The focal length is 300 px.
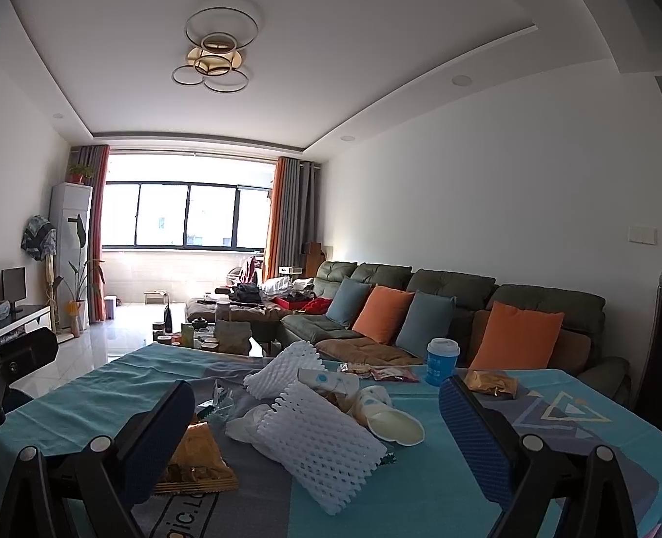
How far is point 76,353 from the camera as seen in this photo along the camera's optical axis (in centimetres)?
201.7

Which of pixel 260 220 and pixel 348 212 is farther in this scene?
pixel 260 220

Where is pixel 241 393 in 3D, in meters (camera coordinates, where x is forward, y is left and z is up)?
(0.407, 0.134, -0.186)

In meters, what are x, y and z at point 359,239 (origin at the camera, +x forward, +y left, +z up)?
(3.370, -0.322, 0.337)

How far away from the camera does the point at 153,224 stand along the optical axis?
4.540m

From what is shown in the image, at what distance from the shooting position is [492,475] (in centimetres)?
6.1

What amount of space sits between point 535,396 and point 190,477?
558 millimetres

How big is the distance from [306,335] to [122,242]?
413.0 centimetres

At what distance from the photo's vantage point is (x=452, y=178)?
2.209m

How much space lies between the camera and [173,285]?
4.719 m

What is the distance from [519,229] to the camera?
5.395 ft

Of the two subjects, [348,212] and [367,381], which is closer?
[367,381]

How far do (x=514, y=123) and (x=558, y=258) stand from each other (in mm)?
1003

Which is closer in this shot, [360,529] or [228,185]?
[360,529]

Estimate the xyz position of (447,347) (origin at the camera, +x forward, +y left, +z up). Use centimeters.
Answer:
(49.8, -21.2, -13.7)

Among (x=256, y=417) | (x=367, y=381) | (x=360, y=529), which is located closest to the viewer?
(x=360, y=529)

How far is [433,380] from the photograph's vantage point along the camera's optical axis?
496 mm

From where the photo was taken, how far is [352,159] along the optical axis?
3.672 meters

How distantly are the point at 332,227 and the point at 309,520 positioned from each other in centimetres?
388.9

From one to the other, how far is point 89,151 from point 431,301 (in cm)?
441.9

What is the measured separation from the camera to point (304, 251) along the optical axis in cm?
425.7

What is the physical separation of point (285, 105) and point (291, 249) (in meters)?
2.068

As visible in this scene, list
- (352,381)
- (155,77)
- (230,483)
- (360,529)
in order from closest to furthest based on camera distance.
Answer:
(360,529), (230,483), (352,381), (155,77)
